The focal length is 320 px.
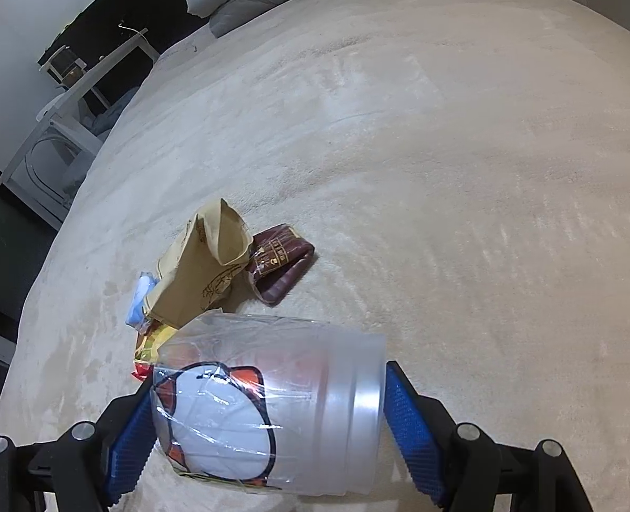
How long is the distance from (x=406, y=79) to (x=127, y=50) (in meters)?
1.562

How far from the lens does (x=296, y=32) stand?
0.579 meters

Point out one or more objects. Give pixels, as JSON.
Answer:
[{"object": "clear plastic cup", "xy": [273, 410]}]

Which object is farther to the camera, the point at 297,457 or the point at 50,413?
the point at 50,413

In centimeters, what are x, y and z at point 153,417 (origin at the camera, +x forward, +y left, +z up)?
(8.4, 5.1, -5.1)

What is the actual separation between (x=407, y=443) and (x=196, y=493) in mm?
204

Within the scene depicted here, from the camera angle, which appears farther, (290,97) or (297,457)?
(290,97)

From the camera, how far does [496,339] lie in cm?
17.5

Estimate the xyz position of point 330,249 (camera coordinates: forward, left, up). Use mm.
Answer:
(240, -12, 5)

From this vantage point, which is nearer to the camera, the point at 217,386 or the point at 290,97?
the point at 217,386

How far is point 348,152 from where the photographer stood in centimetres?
29.2

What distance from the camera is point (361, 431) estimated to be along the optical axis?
0.082 meters

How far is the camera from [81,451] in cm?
5.2

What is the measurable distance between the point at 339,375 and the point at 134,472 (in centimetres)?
6.7

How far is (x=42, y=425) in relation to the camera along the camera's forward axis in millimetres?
273

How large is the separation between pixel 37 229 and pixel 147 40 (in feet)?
3.949

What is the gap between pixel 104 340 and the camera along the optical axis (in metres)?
0.306

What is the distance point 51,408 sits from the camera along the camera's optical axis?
0.284m
